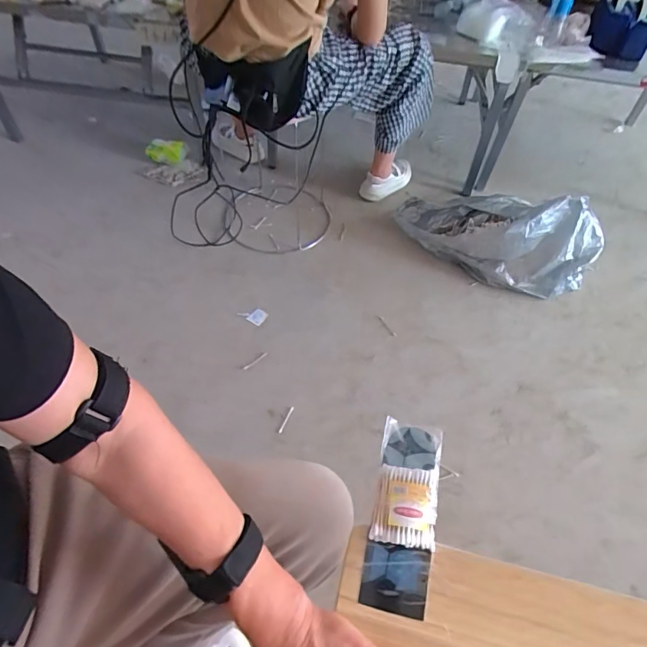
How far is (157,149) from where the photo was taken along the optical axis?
5.148ft

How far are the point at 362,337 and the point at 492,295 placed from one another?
43.6cm

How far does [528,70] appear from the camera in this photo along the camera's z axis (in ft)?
4.070

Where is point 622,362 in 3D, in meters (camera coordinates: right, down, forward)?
(0.817, 0.108, 1.167)

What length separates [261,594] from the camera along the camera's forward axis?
341mm

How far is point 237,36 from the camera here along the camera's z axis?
0.861 meters

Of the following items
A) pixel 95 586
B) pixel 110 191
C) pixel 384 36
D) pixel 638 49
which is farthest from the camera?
pixel 110 191

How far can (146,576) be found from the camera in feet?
1.341

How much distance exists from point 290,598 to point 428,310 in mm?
981

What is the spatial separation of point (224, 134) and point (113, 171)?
0.418m

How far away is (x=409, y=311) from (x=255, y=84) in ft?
2.226

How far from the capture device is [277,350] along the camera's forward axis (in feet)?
3.777

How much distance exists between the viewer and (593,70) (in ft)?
4.085

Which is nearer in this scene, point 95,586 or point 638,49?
point 95,586

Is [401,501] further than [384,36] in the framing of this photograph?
No

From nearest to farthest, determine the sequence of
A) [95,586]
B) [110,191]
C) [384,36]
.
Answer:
[95,586] → [384,36] → [110,191]

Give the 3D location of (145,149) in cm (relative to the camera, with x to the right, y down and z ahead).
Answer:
(-63.7, -62.0, 160.2)

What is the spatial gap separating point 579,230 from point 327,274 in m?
0.726

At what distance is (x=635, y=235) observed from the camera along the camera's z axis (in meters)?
1.506

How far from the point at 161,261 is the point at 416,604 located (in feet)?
3.997

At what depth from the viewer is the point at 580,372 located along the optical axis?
44.86 inches

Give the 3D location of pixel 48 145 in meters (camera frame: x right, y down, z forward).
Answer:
(-1.006, -0.651, 1.648)
